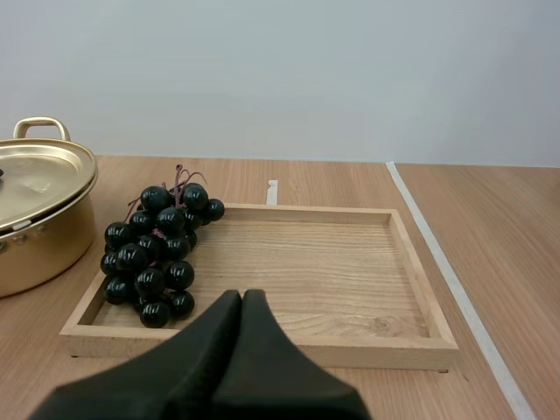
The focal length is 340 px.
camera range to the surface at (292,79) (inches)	16.5
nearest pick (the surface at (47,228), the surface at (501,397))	surface at (501,397)
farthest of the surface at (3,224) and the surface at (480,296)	surface at (480,296)
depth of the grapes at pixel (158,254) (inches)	10.2
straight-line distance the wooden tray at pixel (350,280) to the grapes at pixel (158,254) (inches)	6.2
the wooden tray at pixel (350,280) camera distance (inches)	11.3
